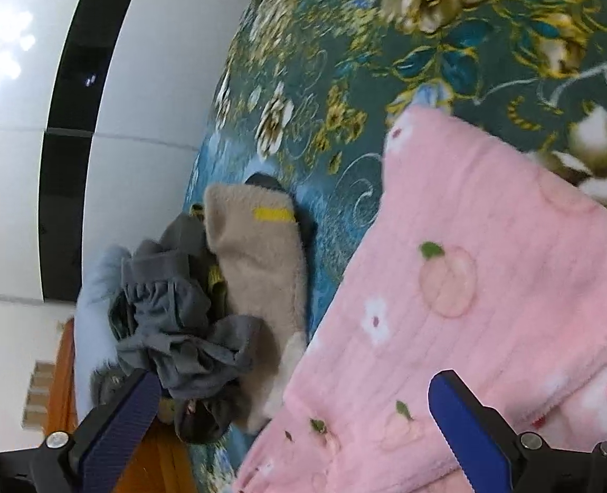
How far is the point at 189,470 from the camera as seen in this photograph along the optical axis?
3.065 ft

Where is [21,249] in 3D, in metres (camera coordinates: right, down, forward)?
(-1.638, -0.027, 1.366)

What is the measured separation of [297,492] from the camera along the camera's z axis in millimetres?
320

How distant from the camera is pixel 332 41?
0.42m

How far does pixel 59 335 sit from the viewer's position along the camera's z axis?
1.42m

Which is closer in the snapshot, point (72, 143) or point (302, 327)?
point (302, 327)

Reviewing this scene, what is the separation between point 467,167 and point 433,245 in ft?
0.17

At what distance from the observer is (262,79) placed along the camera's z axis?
70.1 centimetres

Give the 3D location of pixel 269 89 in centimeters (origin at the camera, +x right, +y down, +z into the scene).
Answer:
(-7.0, -33.7, 63.7)

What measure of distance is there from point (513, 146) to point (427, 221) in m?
0.09

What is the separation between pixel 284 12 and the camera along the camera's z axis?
635 mm

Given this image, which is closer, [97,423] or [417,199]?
[97,423]

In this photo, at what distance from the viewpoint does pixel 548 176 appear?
5.09 inches

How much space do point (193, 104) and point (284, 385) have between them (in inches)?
59.36

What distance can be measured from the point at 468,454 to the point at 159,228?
1841mm

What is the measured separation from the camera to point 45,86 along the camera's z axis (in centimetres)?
109.3

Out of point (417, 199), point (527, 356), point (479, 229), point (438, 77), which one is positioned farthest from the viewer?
point (438, 77)
